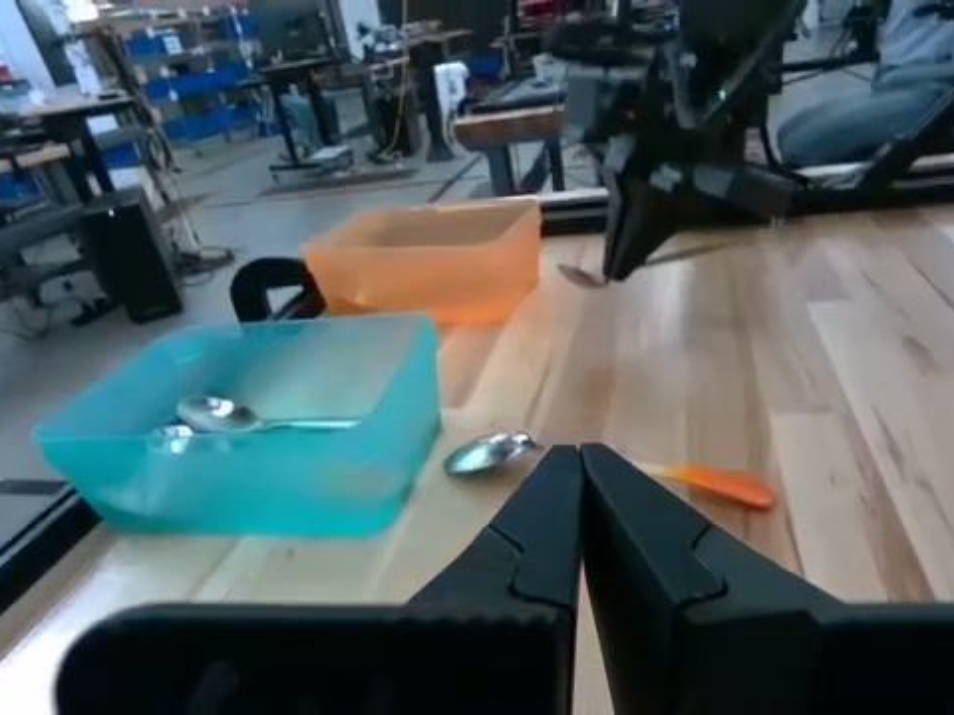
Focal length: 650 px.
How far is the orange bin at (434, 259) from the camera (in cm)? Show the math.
Real size ≈ 19.0 cm
Edge pixels: (307, 261), (537, 261)
Size in pixels = 537 - 307 = 230 px
Distance = focal length * real size / size in pixels = 650 * 19.0 / 230 = 53.7 cm
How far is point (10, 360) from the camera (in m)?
3.086
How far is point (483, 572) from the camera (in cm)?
6.3
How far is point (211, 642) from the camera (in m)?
0.034
